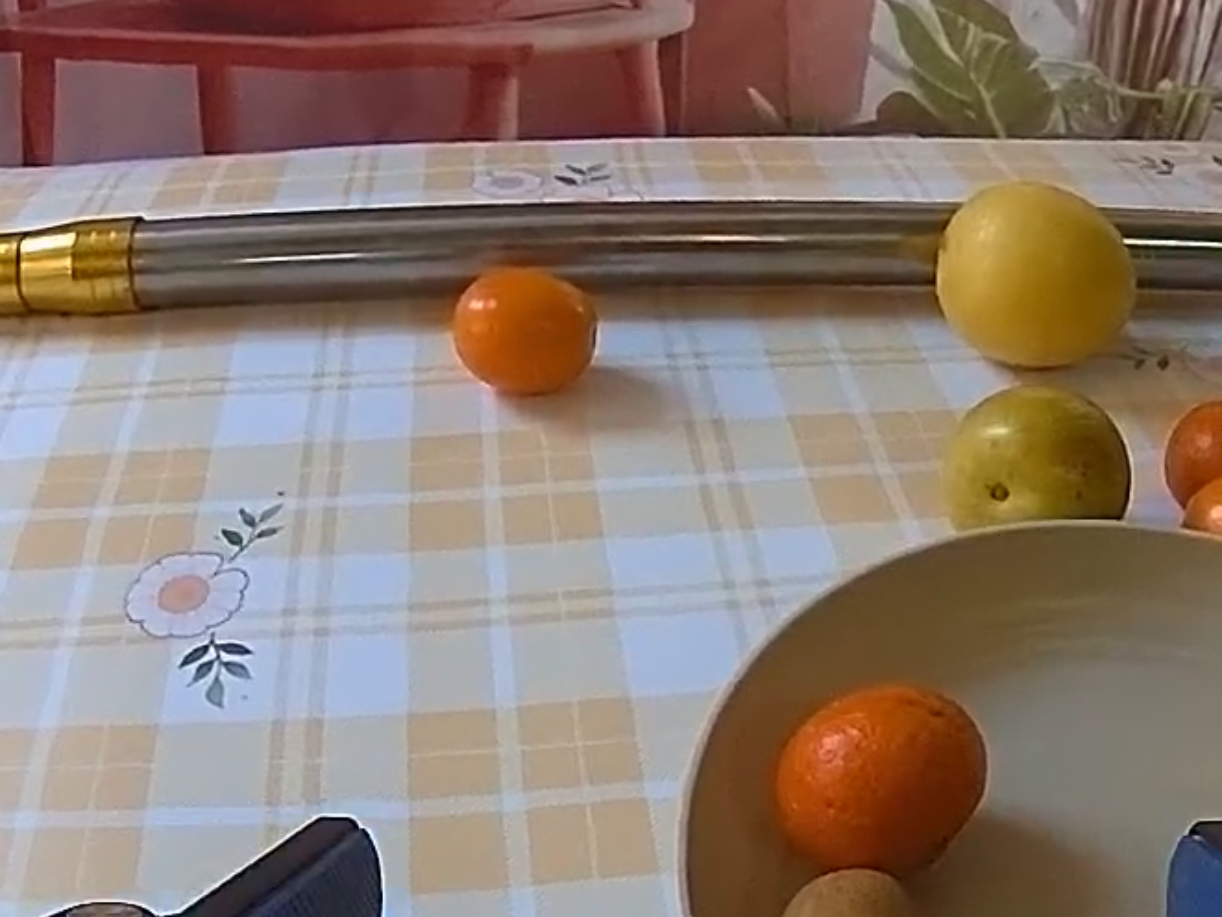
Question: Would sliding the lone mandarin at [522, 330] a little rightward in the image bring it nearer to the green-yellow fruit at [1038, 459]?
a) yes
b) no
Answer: a) yes

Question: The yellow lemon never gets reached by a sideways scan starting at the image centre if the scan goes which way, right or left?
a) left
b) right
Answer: a) left

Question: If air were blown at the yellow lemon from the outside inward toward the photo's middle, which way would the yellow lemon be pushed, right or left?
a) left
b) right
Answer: a) left

